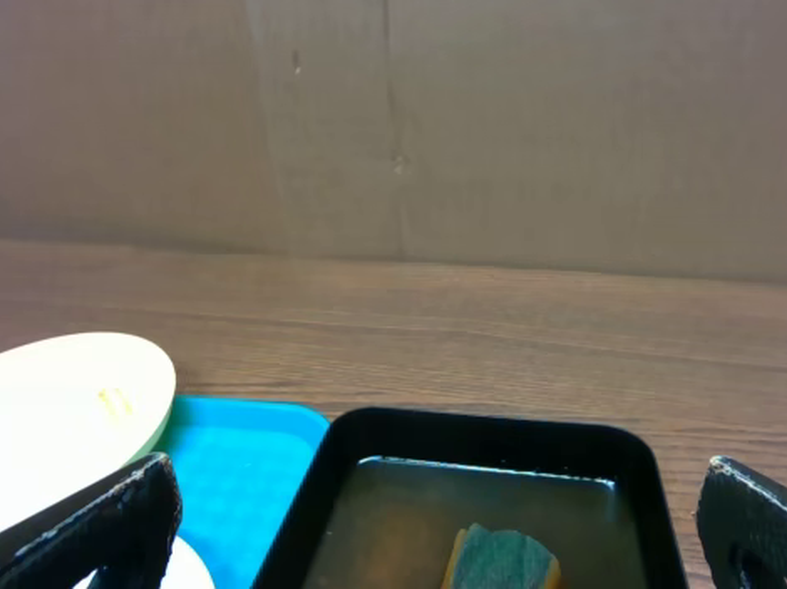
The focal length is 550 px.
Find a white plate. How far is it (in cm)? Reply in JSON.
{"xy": [36, 420], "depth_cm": 37.8}
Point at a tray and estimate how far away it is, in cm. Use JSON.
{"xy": [419, 472], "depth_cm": 34.1}
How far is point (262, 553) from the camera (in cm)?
29.2
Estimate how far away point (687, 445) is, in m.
0.35
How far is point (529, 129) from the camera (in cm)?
54.7
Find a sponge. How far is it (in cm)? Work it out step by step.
Location: (501, 561)
Endpoints: (451, 556), (553, 556)
Span in the image = 553 - 451 = 102 px
Actual span: about 5.1 cm
Depth = focal length * actual span / span in the image = 550 * 5.1 / 102 = 27.5 cm
